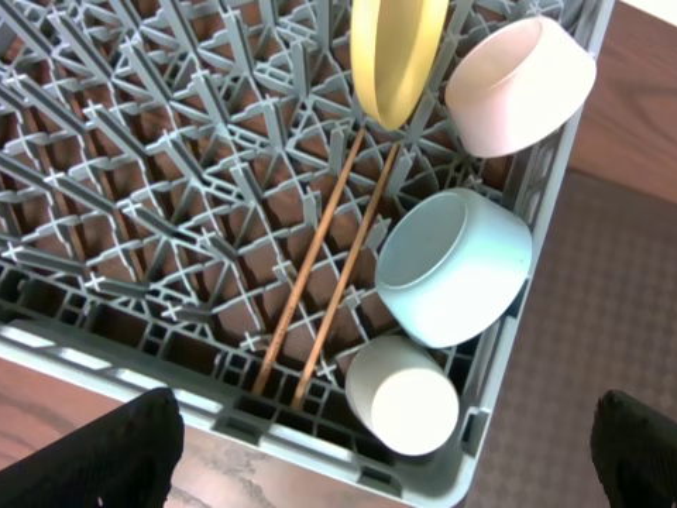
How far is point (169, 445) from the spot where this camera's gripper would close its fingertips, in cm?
4.3

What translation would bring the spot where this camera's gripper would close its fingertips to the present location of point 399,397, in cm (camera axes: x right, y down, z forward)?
(3.1, 5.7, 19.3)

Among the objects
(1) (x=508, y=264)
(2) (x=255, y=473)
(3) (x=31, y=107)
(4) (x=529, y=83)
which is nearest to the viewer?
(1) (x=508, y=264)

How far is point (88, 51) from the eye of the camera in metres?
0.38

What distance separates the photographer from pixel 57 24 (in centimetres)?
35.1

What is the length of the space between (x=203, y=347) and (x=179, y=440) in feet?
0.95

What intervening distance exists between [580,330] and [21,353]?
1.398ft

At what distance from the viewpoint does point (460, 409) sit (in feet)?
1.04

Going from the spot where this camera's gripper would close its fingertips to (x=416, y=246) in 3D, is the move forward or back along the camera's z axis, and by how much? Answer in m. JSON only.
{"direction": "forward", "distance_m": 0.221}

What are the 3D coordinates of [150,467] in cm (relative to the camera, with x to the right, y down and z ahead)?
(-3.5, 4.0, 8.9)

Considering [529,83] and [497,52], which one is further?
[497,52]

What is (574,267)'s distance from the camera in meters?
0.41

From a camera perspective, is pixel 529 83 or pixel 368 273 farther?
pixel 368 273

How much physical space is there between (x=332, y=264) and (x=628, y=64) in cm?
37.9

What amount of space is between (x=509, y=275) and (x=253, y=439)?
0.19 m

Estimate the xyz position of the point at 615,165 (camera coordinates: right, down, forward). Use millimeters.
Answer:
(277, -88, 431)

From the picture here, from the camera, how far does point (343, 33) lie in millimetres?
429

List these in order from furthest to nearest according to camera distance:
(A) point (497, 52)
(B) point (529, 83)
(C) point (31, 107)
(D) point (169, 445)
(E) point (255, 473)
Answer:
(C) point (31, 107) → (E) point (255, 473) → (A) point (497, 52) → (B) point (529, 83) → (D) point (169, 445)

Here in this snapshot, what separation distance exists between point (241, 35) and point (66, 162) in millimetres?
184

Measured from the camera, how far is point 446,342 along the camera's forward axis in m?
0.30

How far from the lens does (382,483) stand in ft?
0.95

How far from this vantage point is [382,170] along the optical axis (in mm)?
400

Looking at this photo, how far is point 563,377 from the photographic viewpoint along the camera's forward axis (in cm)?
39.4

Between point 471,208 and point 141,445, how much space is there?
24.9cm

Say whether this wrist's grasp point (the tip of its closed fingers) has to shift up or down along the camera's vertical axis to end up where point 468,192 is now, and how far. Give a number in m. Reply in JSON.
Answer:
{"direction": "up", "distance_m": 0.076}

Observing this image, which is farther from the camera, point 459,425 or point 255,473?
point 255,473

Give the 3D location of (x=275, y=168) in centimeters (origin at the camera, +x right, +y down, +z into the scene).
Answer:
(-5.4, -7.5, 41.1)
